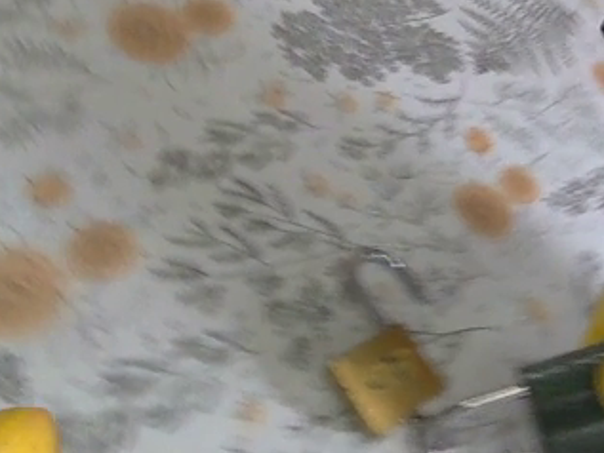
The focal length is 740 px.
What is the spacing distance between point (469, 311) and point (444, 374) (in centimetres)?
4.2

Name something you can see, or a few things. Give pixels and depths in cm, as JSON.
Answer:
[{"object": "small brass padlock", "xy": [389, 377], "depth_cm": 33.9}]

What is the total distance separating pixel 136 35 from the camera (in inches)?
16.42

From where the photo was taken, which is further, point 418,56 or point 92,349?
point 418,56

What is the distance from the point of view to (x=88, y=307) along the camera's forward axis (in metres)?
0.33

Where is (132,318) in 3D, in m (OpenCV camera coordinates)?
(-0.072, 0.039, 0.332)

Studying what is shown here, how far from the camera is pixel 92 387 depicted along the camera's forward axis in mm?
312

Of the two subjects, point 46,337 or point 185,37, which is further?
point 185,37

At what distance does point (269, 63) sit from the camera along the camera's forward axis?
0.44m

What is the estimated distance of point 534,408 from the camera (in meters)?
0.19

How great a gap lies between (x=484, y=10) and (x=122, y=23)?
28.2 cm

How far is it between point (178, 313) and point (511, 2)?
1.276ft

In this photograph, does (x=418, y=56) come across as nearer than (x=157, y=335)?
No

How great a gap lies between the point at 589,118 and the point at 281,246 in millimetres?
283

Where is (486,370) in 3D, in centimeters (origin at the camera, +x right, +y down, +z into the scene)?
(9.5, 7.4, 38.0)

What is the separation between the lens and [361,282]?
1.253 ft

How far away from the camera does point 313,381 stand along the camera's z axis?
0.34 meters

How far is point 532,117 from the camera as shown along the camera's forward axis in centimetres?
50.5
